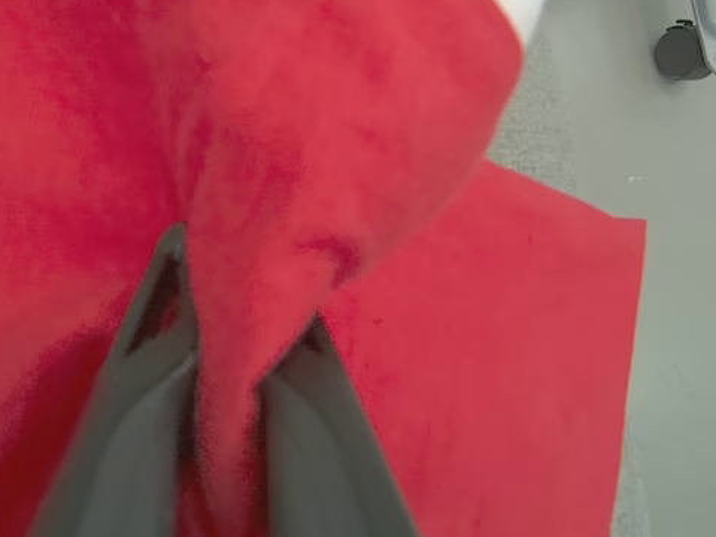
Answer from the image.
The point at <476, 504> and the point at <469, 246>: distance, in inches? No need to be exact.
About 3 inches.

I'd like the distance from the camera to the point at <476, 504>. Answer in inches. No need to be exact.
About 8 inches.

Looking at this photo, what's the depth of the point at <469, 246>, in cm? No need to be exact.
About 22 centimeters.

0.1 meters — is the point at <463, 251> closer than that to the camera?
No.

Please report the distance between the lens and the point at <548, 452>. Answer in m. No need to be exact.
About 0.22 meters.

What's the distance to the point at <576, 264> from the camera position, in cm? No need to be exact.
About 24 centimeters.

